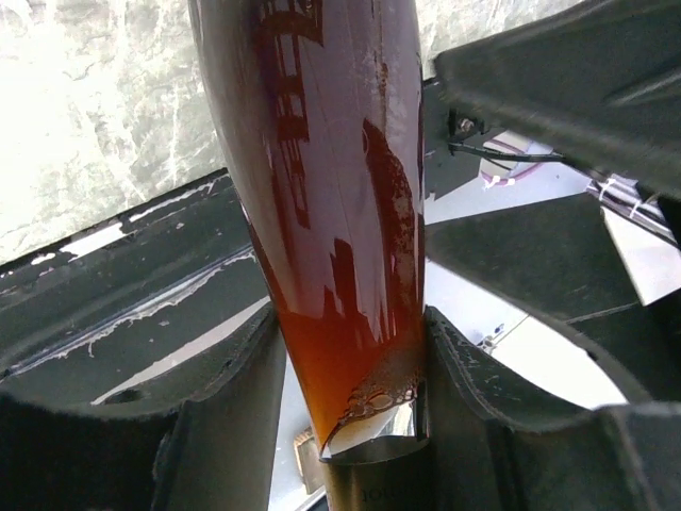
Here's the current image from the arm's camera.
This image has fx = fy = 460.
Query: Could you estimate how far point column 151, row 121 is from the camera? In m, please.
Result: 0.257 meters.
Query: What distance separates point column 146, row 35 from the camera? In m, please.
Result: 0.234 meters.
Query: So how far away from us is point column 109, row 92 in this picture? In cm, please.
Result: 23.8 centimeters.
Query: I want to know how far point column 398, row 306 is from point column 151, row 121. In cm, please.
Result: 20.2 centimeters.
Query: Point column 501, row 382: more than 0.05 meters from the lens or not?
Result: Yes.
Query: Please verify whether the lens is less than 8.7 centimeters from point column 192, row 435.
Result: Yes.
